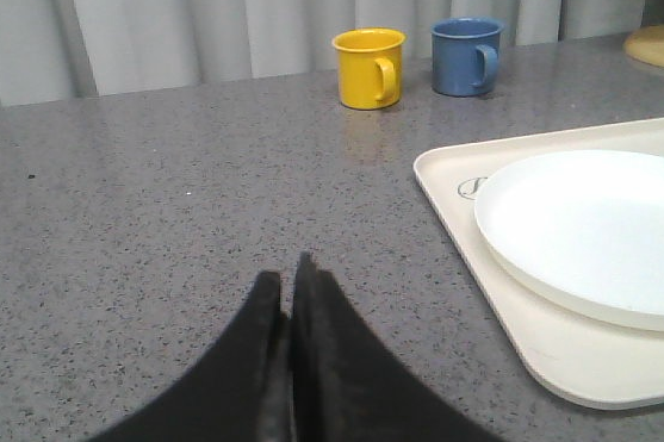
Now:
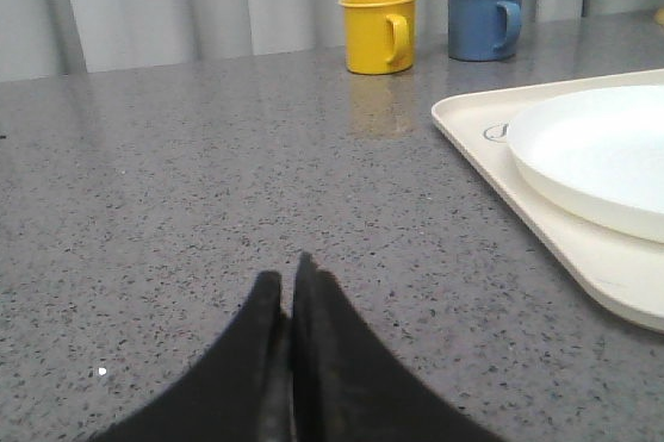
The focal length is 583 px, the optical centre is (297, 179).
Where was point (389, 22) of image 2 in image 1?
[378, 66]
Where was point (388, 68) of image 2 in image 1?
[377, 104]
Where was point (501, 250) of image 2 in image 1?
[464, 318]
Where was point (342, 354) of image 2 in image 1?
on the gripper
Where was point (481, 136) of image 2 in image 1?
[455, 192]
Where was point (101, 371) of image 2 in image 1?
hidden
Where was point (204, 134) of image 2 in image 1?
[213, 176]
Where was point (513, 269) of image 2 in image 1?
[472, 338]
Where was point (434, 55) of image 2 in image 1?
[419, 86]
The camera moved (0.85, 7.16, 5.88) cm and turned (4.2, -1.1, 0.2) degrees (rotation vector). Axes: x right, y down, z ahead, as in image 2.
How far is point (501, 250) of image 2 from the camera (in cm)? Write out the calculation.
Same point in image 1: (464, 318)
Lens distortion: small
Without the rotation = (464, 318) rotated by (-4.2, 1.1, -0.2) degrees = (480, 364)
Disparity in y = 364 − 250 = 114 px
Pixels from centre = 364 − 179 = 185 px
Depth = (focal length × move down − pixels from centre × move ahead) ÷ disparity = (583 × 7.16 − 185 × 5.88) ÷ 114 = (4174.28 − 1087.8) ÷ 114 = 3086.48 ÷ 114 = 27.1 cm
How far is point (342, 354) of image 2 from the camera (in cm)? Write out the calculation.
Same point in image 1: it moves with the camera, so can't triangulate
Estimated depth ≈ 8.4 cm
